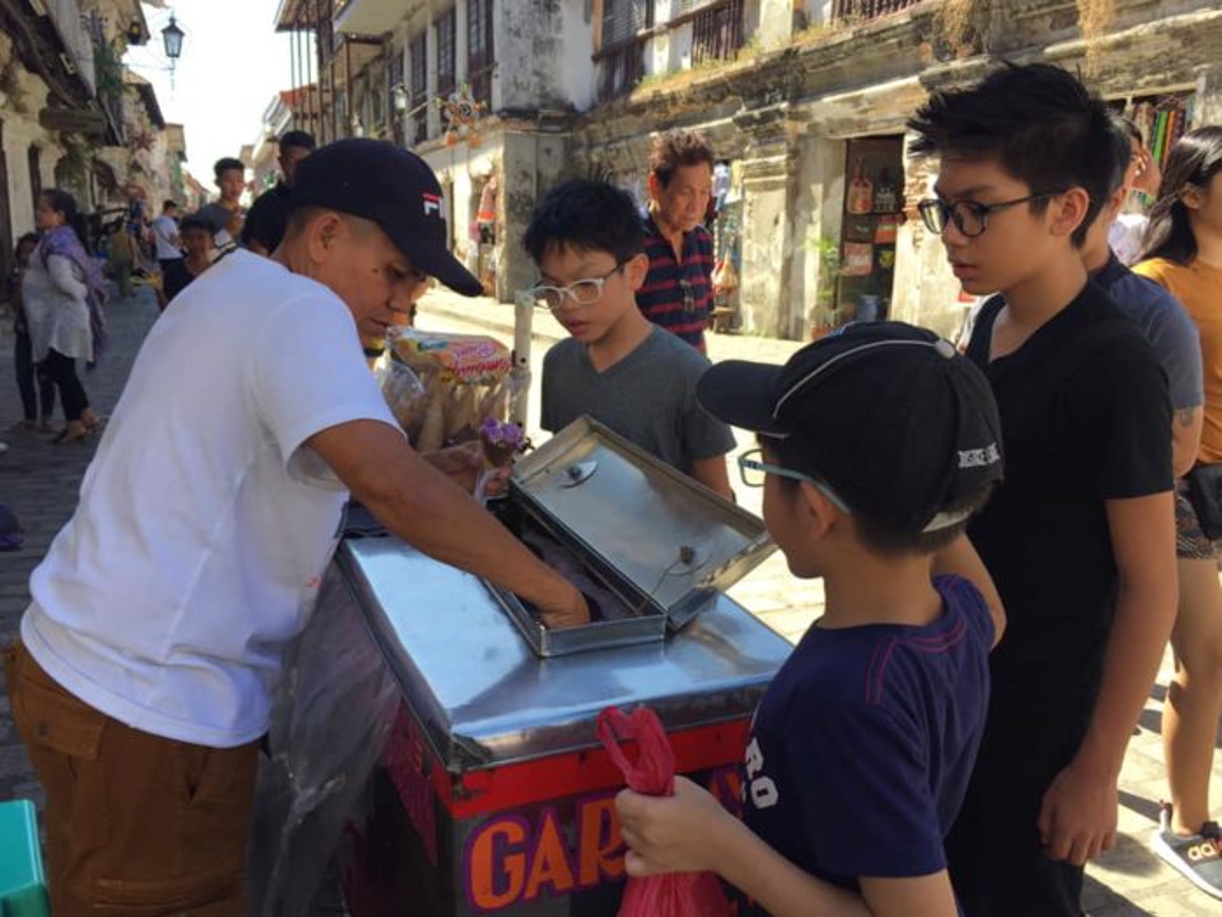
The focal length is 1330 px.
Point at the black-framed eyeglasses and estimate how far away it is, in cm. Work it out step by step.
Pixel: (967, 213)
Opposite edges: (922, 219), (1062, 193)
Span in pixels = sqrt((1062 - 922)^2 + (219 - 193)^2) = 142 px
True span ≈ 16.1 cm
Depth = focal length * true span / span in pixels = 1330 * 16.1 / 142 = 150.8 cm
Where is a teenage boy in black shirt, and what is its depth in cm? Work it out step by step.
Pixel: (1057, 484)
Opposite edges: (1036, 65), (1070, 910)
Span in pixels = sqrt((1070 - 1036)^2 + (910 - 65)^2) = 846 px
True span ≈ 94.6 cm
Depth = focal length * true span / span in pixels = 1330 * 94.6 / 846 = 148.7 cm
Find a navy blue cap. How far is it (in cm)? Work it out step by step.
Pixel: (386, 201)
Opposite edges: (316, 151), (482, 285)
Span in pixels = sqrt((482 - 316)^2 + (285 - 151)^2) = 213 px
True span ≈ 23.8 cm
Depth = focal length * true span / span in pixels = 1330 * 23.8 / 213 = 148.6 cm
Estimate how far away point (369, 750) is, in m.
1.626
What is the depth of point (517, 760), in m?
1.302
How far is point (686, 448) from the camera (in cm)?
195.7
